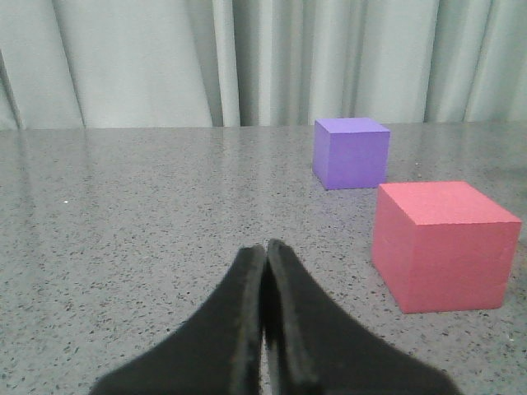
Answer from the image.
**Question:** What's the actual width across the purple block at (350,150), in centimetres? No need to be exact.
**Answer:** 8 centimetres

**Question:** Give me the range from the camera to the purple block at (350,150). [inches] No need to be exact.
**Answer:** 16 inches

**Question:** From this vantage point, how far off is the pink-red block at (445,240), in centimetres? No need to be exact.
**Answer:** 22 centimetres

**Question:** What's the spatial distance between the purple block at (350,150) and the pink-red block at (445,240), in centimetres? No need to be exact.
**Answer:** 19 centimetres

